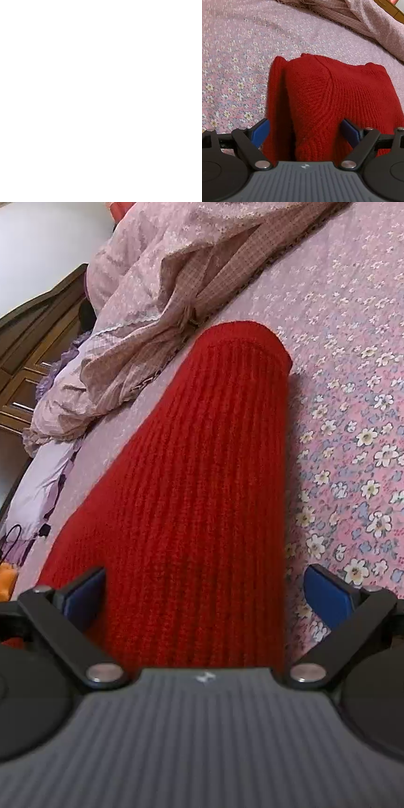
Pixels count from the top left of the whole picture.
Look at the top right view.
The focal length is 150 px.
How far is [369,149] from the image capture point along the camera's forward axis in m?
0.074

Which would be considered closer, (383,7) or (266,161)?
(266,161)

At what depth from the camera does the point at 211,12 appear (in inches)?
10.15

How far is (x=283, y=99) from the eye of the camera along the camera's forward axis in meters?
0.178

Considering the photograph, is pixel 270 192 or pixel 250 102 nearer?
pixel 270 192

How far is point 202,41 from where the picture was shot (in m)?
0.203

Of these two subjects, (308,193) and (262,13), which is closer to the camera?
(308,193)

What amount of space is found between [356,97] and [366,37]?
54.7 centimetres

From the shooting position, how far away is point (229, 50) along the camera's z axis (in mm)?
222

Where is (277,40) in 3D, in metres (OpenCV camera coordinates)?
(-0.055, -0.131, 0.296)

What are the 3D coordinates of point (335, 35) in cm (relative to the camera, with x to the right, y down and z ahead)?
(10.7, -21.4, 44.0)

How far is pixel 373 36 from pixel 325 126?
1.957 feet

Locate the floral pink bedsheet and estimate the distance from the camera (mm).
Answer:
(208, 52), 199 mm

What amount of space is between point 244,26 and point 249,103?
0.197 meters

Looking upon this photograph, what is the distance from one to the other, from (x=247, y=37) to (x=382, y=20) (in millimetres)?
546

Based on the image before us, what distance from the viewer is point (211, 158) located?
0.059 metres

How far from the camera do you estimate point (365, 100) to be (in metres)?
0.162

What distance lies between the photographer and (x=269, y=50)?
0.266 meters

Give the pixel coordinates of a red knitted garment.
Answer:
(326, 97)
